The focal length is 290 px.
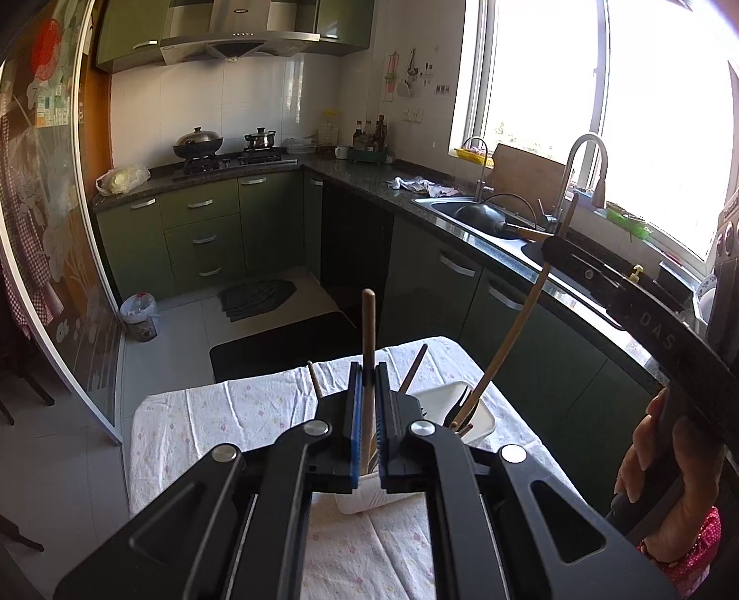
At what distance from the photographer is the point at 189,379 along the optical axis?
118.8 centimetres

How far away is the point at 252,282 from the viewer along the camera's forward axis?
1.883 m

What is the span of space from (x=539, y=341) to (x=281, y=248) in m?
1.615

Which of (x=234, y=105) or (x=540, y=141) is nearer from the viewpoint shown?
(x=540, y=141)

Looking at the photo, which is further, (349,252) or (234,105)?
(234,105)

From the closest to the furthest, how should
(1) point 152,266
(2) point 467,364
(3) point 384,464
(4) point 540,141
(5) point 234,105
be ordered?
(3) point 384,464 → (2) point 467,364 → (4) point 540,141 → (1) point 152,266 → (5) point 234,105

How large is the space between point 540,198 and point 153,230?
1.893 metres

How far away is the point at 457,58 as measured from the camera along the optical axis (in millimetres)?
1071

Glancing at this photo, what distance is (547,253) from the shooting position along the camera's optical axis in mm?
154

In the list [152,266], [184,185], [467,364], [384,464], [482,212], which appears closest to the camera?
[384,464]

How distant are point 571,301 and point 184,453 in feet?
2.590

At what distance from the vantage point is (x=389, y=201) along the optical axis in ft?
3.272

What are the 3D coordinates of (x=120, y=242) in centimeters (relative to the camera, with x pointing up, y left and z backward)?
(32.1, 137.9, -115.1)

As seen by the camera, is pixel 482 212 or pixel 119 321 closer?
pixel 482 212

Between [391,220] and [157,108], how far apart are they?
178.9 cm

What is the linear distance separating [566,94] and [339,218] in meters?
1.252

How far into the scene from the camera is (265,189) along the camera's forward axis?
60.23 inches

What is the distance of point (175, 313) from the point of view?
1.544m

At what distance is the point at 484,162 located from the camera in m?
1.199

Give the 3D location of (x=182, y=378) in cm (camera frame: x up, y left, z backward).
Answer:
(-38.4, 91.9, -118.3)

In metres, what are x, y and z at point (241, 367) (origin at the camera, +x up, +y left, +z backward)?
(-0.327, 0.622, -1.297)

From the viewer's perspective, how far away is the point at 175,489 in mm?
49

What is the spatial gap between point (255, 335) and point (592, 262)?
61.64 inches
